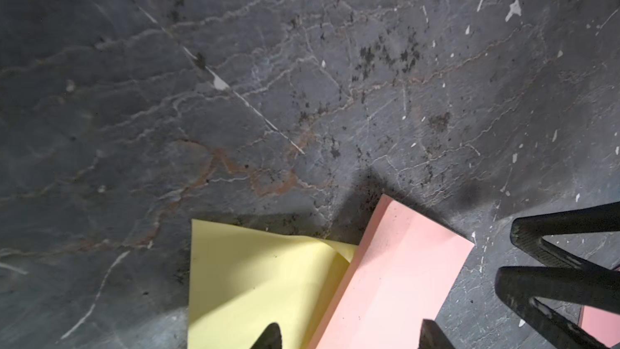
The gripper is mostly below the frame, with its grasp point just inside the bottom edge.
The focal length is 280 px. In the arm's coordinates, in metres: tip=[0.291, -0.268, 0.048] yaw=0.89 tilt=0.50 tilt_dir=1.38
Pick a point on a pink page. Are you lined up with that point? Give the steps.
Pink page: at (411, 255)
Where the gripper would land: (327, 302)
Offset right in the picture ≈ 0.040 m
Offset up in the picture ≈ 0.011 m
Picture right, in the arm's axes = (cos(yaw), sin(yaw)) = (cos(0.89), sin(0.89)) = (0.629, 0.777)
Picture up, in the arm's axes = (-sin(yaw), cos(yaw)) = (-0.777, 0.629)
Move = offset right × picture right + offset up × picture up = 0.040 × (0.629, 0.777) + 0.011 × (-0.777, 0.629) = (0.017, 0.038) m
Goal = tip + move = (0.291, -0.268) + (0.017, 0.038) = (0.308, -0.230) m
Length of the move = √(0.017² + 0.038²) = 0.042 m
Lined up (within 0.02 m)? 0.042 ≥ 0.02, so no
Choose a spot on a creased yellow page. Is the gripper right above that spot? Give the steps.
Creased yellow page: at (262, 278)
Where the gripper would land: (327, 302)
Offset right in the picture ≈ -0.024 m
Offset up in the picture ≈ 0.013 m
Picture right, in the arm's axes = (cos(yaw), sin(yaw)) = (cos(0.89), sin(0.89)) = (0.629, 0.777)
Picture up, in the arm's axes = (-sin(yaw), cos(yaw)) = (-0.777, 0.629)
Move = offset right × picture right + offset up × picture up = -0.024 × (0.629, 0.777) + 0.013 × (-0.777, 0.629) = (-0.025, -0.010) m
Goal = tip + move = (0.291, -0.268) + (-0.025, -0.010) = (0.266, -0.278) m
Length of the move = √((-0.025)² + (-0.010)²) = 0.027 m
Lined up (within 0.02 m)? 0.027 ≥ 0.02, so no
